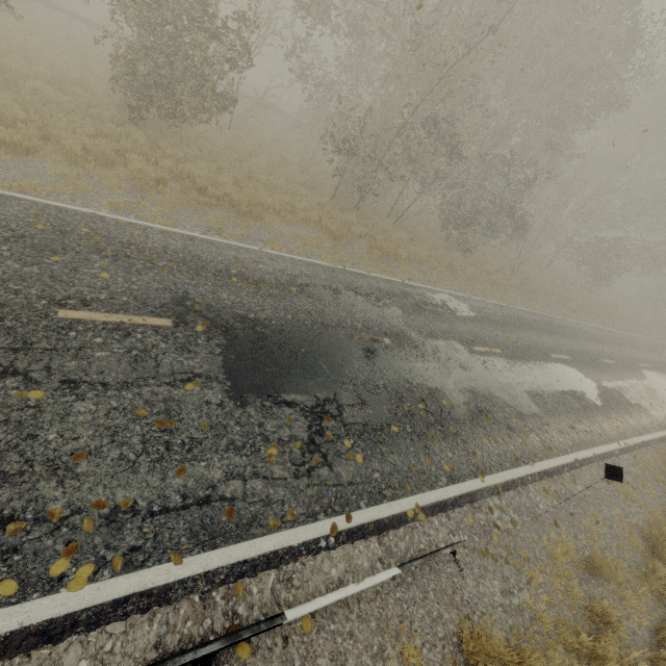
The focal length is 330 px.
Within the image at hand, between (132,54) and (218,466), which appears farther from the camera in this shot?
(132,54)

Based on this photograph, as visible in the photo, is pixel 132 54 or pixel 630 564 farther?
pixel 132 54

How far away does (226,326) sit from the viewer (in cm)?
618

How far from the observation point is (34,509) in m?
3.20

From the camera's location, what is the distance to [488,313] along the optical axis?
539 inches

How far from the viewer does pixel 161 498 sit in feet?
12.2

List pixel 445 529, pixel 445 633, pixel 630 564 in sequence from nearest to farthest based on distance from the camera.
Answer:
pixel 445 633 < pixel 445 529 < pixel 630 564

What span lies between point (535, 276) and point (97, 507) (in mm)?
29057

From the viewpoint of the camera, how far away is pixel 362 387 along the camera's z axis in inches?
259

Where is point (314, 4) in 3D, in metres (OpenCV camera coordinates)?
(-0.81, -14.58, 14.79)

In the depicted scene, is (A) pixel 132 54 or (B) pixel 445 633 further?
(A) pixel 132 54

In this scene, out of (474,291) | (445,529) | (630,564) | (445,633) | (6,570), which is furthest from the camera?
(474,291)

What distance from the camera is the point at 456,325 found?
11.1 m

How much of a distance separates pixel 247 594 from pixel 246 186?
41.6 ft

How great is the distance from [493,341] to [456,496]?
7126 millimetres

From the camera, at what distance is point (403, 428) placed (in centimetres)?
628

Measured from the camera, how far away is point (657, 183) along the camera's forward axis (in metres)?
24.5

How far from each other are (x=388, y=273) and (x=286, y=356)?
7523 millimetres

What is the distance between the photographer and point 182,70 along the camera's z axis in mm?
12078

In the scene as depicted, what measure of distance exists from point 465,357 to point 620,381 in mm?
10046

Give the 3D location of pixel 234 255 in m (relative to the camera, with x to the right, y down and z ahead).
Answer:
(-2.48, -1.96, 8.41)
